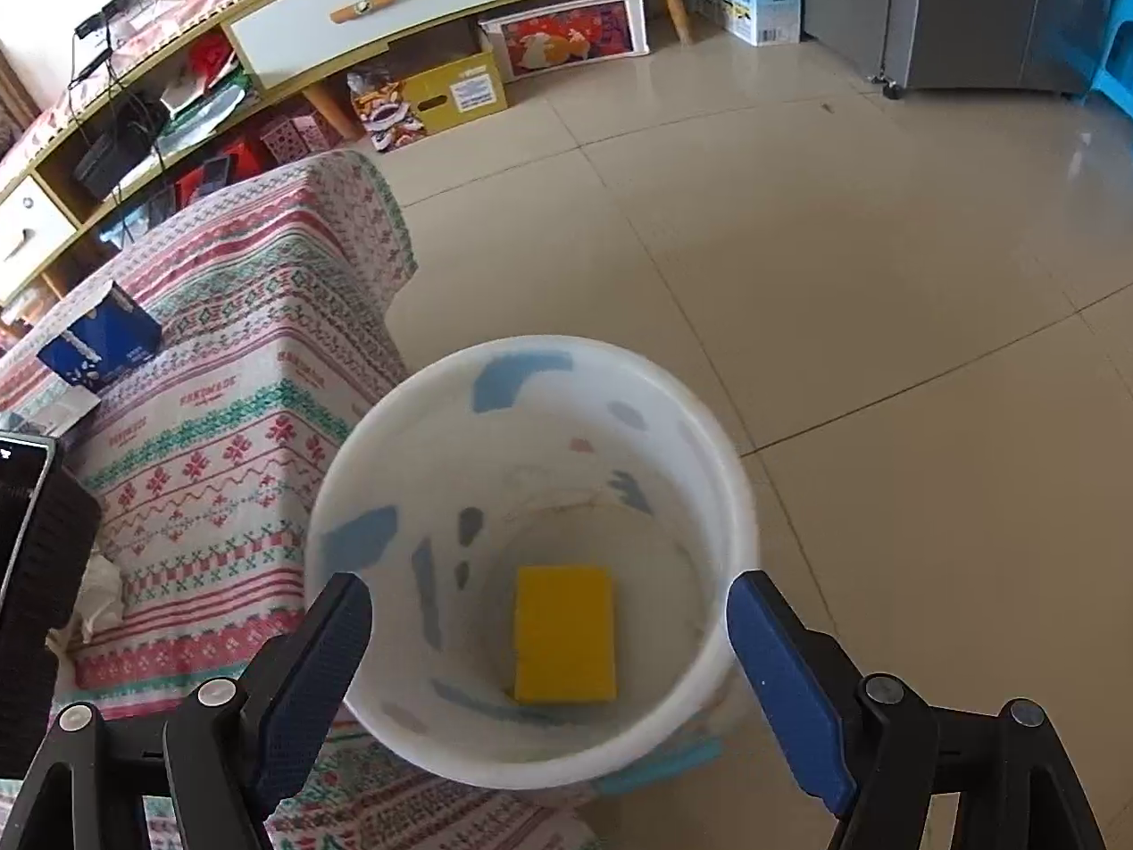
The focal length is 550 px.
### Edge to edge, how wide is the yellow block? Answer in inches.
2.6

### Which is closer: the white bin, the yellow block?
yellow block

